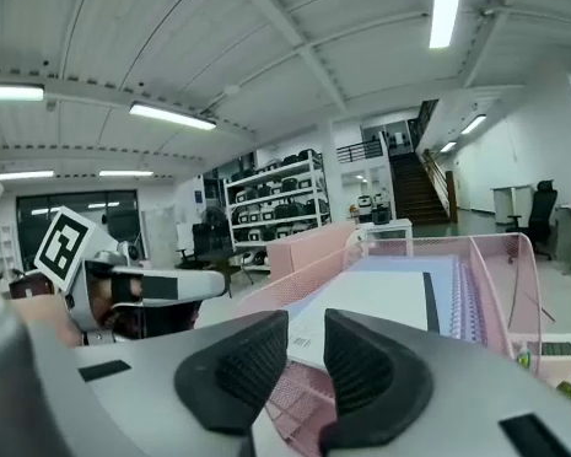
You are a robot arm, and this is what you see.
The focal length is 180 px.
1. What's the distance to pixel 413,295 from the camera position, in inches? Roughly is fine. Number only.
8
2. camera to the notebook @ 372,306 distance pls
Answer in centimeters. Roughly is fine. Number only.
20
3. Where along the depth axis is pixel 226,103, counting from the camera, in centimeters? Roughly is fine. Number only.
248
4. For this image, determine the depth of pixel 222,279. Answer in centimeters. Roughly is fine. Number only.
18
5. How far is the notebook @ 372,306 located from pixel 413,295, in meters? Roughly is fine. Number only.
0.06
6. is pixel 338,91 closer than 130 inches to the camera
Yep.
